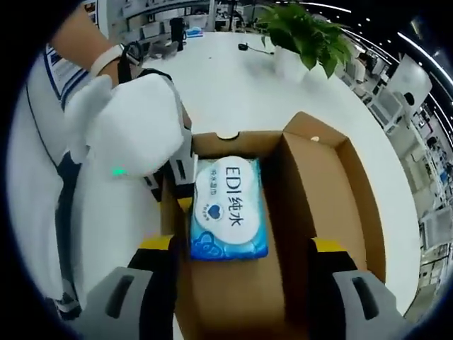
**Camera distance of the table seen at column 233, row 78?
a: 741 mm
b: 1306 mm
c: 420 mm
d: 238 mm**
c

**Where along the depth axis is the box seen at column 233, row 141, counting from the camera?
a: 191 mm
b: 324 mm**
a

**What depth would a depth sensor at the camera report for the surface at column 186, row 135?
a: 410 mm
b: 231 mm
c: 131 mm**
c

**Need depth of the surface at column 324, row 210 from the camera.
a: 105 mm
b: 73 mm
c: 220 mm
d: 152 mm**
d

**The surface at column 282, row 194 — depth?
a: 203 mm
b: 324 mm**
a

